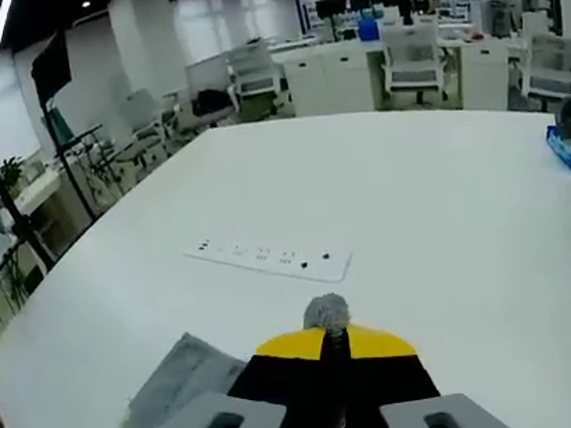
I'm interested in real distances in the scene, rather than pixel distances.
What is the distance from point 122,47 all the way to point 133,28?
414 mm

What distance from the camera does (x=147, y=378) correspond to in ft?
1.038

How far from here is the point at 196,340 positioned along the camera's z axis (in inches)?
13.96

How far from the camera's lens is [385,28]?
6.848 ft

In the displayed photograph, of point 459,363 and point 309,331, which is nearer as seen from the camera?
point 309,331

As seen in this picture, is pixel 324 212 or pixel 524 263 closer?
pixel 524 263

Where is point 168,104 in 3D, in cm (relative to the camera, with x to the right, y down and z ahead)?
(-151.8, -133.9, 332.8)

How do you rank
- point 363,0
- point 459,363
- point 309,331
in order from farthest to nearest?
point 363,0 → point 459,363 → point 309,331

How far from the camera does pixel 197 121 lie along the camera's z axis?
2421 millimetres

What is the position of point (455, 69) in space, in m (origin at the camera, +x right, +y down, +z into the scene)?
(1.370, -1.191, 1.914)

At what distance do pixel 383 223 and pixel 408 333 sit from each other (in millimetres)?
192

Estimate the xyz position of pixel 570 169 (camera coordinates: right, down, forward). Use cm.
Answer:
(55.4, -7.9, 36.9)

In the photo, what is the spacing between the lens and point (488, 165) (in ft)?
1.528

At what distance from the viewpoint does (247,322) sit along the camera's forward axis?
0.360 metres

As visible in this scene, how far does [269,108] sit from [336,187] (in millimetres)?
2515

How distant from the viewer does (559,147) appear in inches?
15.62

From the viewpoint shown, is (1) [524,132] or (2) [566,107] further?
(1) [524,132]

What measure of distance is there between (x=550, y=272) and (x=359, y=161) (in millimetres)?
439

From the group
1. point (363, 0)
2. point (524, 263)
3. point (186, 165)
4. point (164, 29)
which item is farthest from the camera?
point (363, 0)

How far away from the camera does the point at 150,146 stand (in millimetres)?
2748

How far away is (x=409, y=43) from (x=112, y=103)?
4.387 metres

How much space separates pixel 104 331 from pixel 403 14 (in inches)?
135.37

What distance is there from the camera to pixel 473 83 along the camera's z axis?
71.73 inches
